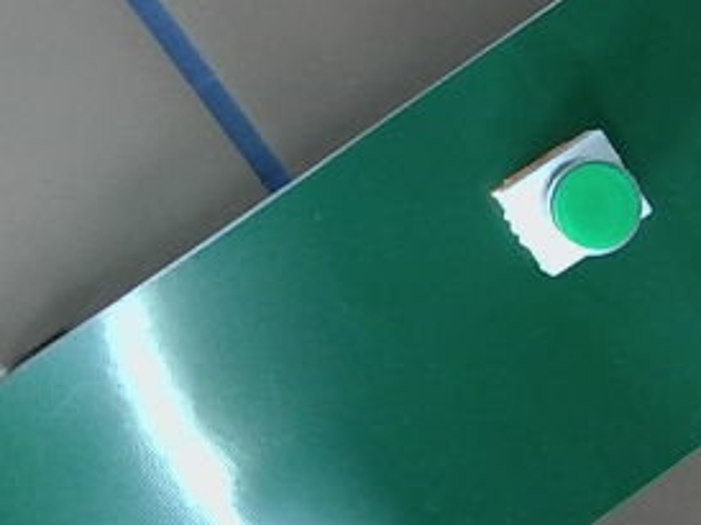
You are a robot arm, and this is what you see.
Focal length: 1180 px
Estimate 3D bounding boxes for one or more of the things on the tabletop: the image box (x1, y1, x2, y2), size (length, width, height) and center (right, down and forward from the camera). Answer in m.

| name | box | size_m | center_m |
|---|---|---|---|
| white block with green circle | [494, 131, 652, 277] | [0.039, 0.035, 0.032] | [0.069, -0.019, 0.365] |

